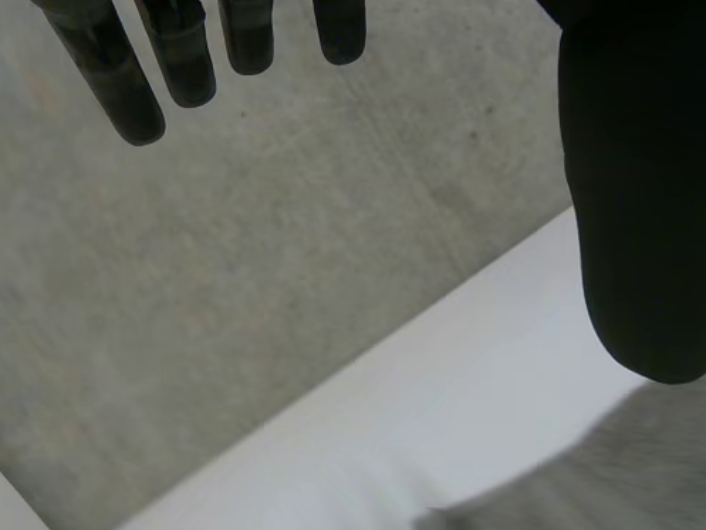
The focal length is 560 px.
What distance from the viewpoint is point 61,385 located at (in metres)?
0.636

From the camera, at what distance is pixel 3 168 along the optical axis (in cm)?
58.1

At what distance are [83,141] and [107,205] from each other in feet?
0.239

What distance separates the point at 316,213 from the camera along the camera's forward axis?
71.4 cm

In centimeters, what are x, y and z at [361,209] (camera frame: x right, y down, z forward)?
(1.1, -7.2, 72.9)

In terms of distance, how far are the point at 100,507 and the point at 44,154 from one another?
420mm

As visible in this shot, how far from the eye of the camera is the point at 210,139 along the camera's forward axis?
0.654m

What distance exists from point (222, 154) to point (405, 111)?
24.8 centimetres

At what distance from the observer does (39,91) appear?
0.582m

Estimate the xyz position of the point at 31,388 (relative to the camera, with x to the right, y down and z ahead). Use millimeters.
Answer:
(-360, 139, 624)

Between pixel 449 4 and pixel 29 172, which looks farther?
pixel 449 4

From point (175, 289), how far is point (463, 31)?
508 mm

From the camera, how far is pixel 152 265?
25.63 inches

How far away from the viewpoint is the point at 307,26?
67.4 centimetres

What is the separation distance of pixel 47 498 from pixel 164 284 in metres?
0.278

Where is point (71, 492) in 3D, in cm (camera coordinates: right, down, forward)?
(-33.0, 26.7, 65.2)

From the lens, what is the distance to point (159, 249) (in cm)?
65.2

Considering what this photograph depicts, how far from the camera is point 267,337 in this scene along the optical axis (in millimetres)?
715

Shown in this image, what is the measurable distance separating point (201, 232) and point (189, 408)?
220 mm
